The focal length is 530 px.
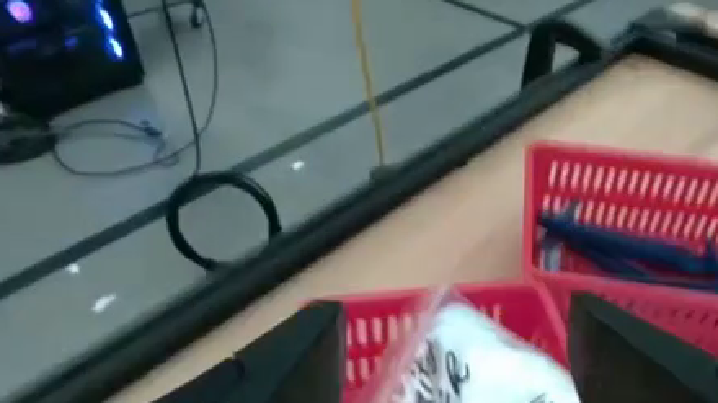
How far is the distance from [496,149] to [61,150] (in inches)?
83.48

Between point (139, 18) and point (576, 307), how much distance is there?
3381mm

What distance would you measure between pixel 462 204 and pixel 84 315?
56.59 inches

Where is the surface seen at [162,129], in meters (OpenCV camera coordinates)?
(-0.783, -0.287, 2.209)

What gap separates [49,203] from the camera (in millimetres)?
1895

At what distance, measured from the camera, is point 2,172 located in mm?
2045

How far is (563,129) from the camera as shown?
0.432m

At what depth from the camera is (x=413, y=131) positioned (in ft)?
6.832

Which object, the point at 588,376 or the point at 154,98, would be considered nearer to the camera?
the point at 588,376

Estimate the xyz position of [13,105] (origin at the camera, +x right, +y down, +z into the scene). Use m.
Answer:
(-1.443, -0.403, 2.356)

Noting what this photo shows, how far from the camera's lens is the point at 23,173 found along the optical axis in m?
2.029

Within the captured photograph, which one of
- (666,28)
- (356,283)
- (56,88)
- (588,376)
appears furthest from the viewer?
(56,88)

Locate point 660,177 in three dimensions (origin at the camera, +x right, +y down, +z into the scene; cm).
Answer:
(18.6, -1.5, 31.0)

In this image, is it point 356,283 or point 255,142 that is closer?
point 356,283

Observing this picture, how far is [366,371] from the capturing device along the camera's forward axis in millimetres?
254

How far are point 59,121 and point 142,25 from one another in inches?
36.83

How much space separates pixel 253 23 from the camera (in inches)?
116.25

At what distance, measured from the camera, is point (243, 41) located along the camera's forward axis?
278.0 cm

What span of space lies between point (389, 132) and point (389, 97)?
0.874 ft

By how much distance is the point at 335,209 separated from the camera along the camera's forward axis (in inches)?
13.87

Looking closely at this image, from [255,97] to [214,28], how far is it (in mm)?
789

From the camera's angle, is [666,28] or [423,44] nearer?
[666,28]

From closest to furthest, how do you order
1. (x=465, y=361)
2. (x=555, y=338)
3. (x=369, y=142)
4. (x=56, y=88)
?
(x=465, y=361) < (x=555, y=338) < (x=369, y=142) < (x=56, y=88)
